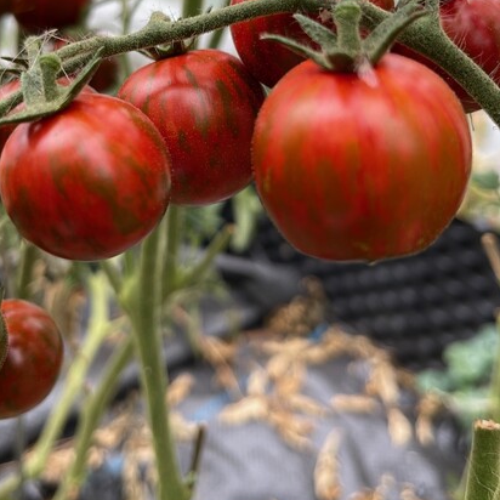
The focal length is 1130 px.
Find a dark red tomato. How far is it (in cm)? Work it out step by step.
Position in the image: (362, 159)
Edges: (255, 169), (469, 147)
Size in the image = sqrt((469 - 255)**2 + (169 - 147)**2) = 215 px
Actual size ~ 4.2 cm
Depth = focal length * actual size / size in the image = 1130 * 4.2 / 215 = 22.1 cm
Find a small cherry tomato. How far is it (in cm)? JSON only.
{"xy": [21, 364], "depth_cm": 27.5}
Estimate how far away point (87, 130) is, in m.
0.228
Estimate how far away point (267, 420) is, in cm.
60.5
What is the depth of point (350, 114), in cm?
21.7
